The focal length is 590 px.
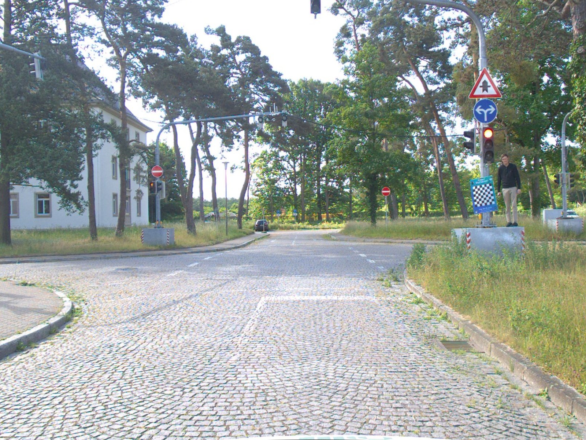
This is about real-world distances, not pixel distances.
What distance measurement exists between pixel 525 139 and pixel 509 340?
4004cm

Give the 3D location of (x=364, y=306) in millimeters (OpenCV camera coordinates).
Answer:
(1247, 1441, 10317)

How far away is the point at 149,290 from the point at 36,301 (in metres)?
2.53

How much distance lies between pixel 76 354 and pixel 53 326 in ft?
7.10

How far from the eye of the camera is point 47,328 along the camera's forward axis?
8901 mm

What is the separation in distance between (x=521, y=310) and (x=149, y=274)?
1268cm

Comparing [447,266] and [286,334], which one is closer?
[286,334]

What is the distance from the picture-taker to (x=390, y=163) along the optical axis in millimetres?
42056

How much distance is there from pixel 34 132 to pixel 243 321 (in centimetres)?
2806

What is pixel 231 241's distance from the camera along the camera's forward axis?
4071 centimetres

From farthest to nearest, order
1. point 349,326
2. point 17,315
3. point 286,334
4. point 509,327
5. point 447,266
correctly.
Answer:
point 447,266 > point 17,315 > point 349,326 > point 286,334 > point 509,327

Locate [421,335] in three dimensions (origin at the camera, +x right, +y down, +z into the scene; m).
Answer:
(1.72, 1.47, 7.83)

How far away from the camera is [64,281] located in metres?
17.3

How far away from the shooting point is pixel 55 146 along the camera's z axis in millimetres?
29166

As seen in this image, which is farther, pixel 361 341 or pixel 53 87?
pixel 53 87

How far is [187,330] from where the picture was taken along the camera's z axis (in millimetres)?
8342

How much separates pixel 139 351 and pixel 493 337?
436cm

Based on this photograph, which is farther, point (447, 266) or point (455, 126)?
point (455, 126)

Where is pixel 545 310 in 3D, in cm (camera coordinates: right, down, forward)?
(297, 102, 686)

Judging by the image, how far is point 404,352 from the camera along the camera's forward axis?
6809 millimetres

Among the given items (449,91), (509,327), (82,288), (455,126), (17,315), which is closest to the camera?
(509,327)

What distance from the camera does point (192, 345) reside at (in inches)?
289

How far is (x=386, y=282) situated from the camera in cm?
1368
